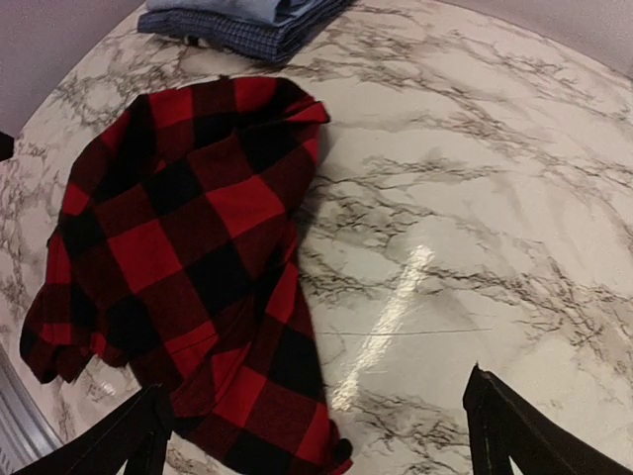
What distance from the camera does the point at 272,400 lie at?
7.85 inches

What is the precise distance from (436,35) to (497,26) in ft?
0.33

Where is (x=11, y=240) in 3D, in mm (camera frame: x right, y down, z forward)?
(-414, 9, 349)

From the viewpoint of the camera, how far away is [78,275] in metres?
0.19

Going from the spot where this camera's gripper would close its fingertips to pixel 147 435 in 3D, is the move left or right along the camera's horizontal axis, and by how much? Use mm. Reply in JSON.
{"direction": "left", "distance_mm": 46}

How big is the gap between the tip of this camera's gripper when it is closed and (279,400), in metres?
0.12

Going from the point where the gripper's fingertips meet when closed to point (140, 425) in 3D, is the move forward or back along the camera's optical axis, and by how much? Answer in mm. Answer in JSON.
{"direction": "back", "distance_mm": 21}

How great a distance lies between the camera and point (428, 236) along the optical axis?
25.6cm

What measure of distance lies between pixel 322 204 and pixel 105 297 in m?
0.18

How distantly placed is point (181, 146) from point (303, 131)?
101 millimetres

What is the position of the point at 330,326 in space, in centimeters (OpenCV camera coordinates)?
(1.6, 6.6, 24.1)

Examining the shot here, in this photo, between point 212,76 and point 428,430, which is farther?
point 212,76

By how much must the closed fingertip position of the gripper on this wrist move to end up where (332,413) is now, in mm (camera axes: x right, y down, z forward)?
(16, 72, 121)

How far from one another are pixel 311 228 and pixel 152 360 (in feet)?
0.52

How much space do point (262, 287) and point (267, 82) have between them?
17.3 cm

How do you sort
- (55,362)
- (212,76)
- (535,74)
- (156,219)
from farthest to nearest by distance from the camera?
(212,76)
(535,74)
(55,362)
(156,219)

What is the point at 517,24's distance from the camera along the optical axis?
0.35 m

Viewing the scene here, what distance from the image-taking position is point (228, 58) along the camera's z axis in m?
0.40

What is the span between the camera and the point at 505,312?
0.724ft

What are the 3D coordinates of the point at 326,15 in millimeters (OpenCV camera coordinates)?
(24, -289, 386)

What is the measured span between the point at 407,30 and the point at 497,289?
0.33 metres

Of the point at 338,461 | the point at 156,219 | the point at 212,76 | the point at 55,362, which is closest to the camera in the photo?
the point at 338,461

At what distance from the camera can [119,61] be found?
466mm

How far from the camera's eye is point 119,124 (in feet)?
0.74

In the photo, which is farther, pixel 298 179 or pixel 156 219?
pixel 298 179

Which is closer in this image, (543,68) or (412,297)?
(412,297)

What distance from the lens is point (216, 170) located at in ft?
0.76
